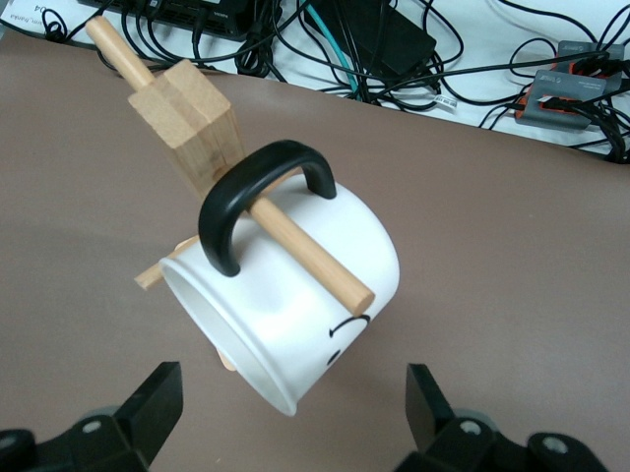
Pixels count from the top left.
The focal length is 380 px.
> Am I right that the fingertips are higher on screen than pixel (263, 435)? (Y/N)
Y.
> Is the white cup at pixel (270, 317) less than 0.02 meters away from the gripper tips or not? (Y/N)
N.
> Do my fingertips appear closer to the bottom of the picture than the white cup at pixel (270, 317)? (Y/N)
Y.
